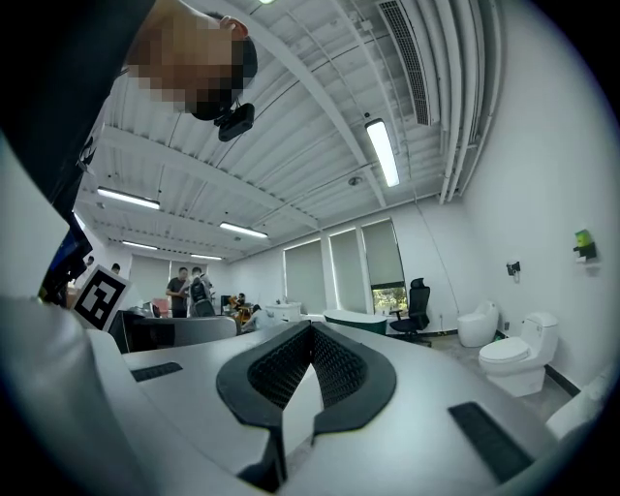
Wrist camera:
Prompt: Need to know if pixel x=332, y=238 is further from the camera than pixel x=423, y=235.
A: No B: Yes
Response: B

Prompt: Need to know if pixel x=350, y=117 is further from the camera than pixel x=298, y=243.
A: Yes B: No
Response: B

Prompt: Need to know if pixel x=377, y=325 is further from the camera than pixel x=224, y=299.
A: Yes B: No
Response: B

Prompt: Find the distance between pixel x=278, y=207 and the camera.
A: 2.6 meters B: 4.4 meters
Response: A

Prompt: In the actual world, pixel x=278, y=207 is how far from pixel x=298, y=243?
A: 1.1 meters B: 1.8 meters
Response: B

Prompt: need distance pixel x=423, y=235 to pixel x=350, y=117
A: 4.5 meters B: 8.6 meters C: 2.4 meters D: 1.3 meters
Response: C

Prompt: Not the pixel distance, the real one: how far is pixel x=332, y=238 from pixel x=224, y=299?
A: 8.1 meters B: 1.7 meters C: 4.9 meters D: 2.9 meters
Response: C

